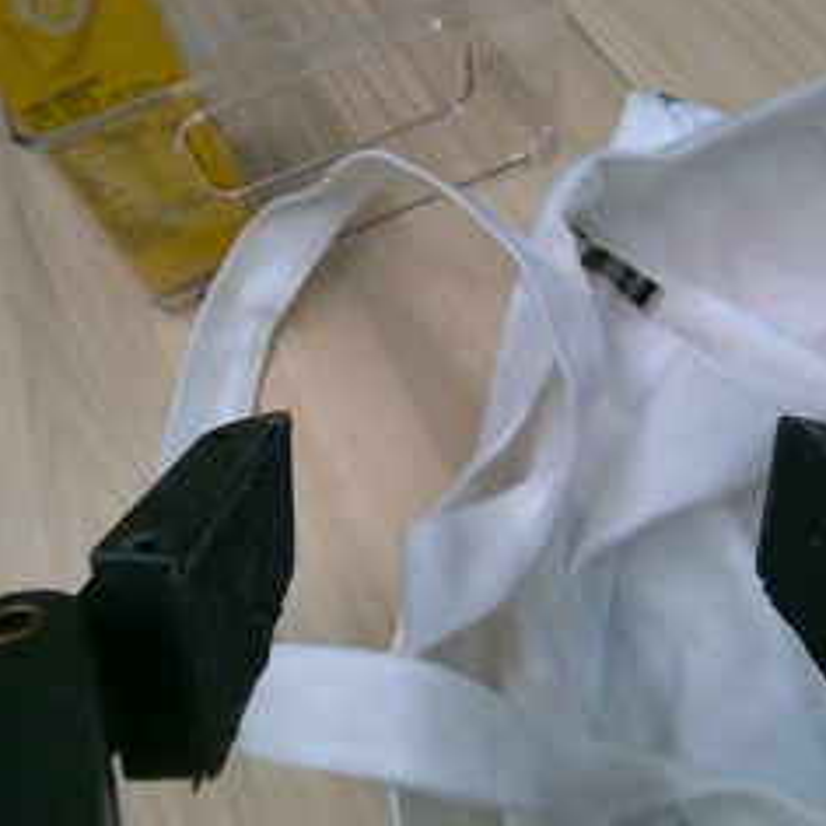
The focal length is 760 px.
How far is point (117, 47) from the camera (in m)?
0.174
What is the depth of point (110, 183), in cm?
20.2
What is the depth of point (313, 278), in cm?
25.1
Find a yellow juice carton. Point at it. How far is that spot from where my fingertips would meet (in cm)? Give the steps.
Where the fingertips would meet: at (513, 464), depth ~ 11.2 cm
Yellow juice carton: at (71, 47), depth ~ 17.0 cm
Forward = object depth - fingertip depth = 17.0 - 11.2 = 5.8 cm
Right of the fingertips ~ -9.5 cm
Down from the fingertips ~ -8.9 cm
Distance = sqrt(forward**2 + right**2 + down**2) = sqrt(5.8**2 + (-9.5)**2 + (-8.9)**2) = 14.3 cm
